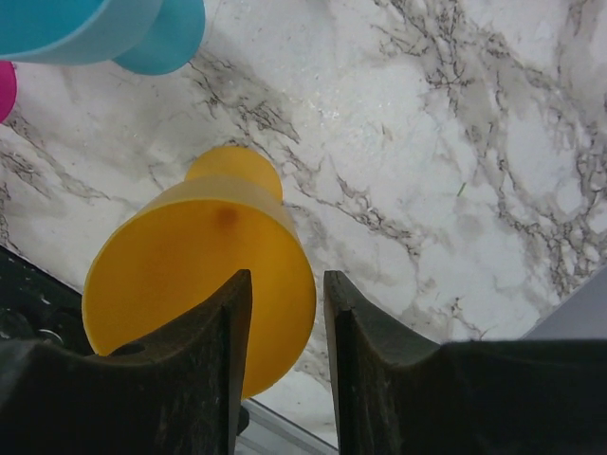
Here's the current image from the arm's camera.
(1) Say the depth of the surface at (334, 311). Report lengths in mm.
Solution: 108
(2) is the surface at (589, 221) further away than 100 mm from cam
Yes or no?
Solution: yes
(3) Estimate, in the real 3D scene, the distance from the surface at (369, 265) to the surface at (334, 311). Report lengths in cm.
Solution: 21.9
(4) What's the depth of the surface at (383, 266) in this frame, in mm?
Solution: 324
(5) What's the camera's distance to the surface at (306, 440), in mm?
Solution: 382
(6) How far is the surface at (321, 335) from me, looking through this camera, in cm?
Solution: 34.0
